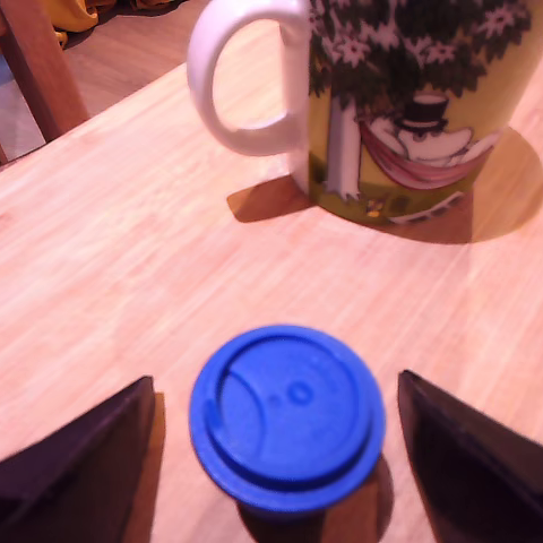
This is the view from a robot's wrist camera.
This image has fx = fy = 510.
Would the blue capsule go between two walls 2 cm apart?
No
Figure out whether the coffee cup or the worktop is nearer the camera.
Of the worktop and the coffee cup, nearest the camera position is the coffee cup.
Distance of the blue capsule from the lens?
Looking through the camera, the blue capsule is about 9 cm away.
